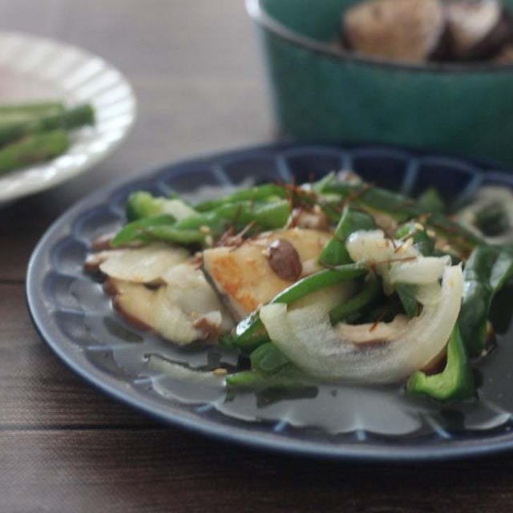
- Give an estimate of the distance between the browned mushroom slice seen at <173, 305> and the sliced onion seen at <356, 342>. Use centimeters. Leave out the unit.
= 6
